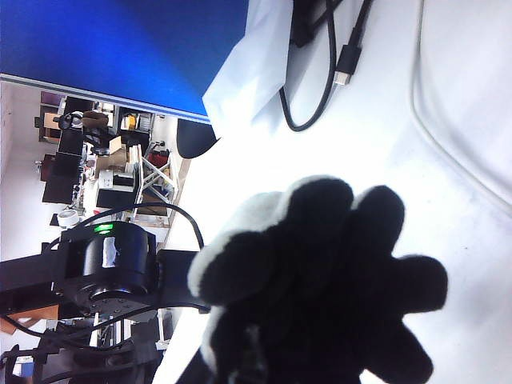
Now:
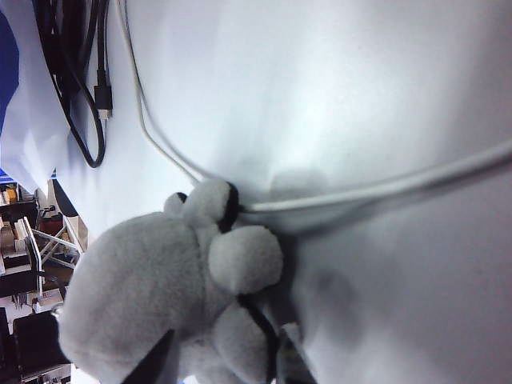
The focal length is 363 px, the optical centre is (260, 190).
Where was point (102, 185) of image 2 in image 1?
[299, 151]
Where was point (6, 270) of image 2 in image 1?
[113, 185]
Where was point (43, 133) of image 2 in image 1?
[262, 83]
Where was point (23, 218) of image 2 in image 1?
[137, 145]
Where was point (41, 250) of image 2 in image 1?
[144, 178]
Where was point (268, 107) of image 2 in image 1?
out of view
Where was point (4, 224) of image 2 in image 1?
[121, 146]
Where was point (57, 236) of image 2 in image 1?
[160, 169]
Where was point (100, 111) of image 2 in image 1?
[338, 74]
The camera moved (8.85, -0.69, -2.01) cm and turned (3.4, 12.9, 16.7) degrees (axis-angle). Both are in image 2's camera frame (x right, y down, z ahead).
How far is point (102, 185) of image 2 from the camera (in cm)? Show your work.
Match in image 1: (299, 151)
Lens distortion: small
Corrected for the turn = (299, 151) rotated by (-3.4, -12.9, -16.7) degrees = (208, 175)
Shift in x = 208 - 102 = 106 px
Pixels from centre = 208 - 260 = -52 px
Depth = (focal length × move right - pixels from centre × move ahead) / shift = (363 × 8.85 - (-52) × (-2.01)) / 106 = (3212.55 - 104.52) / 106 = 3108.03 / 106 = 29.3 cm
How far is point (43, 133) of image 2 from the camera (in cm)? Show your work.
Match in image 1: (262, 83)
Lens distortion: small
Corrected for the turn = (262, 83) rotated by (-3.4, -12.9, -16.7) degrees = (152, 119)
Shift in x = 152 - 43 = 109 px
Pixels from centre = 152 - 260 = -108 px
Depth = (focal length × move right - pixels from centre × move ahead) / shift = (363 × 8.85 - (-108) × (-2.01)) / 109 = (3212.55 - 217.08) / 109 = 2995.47 / 109 = 27.5 cm
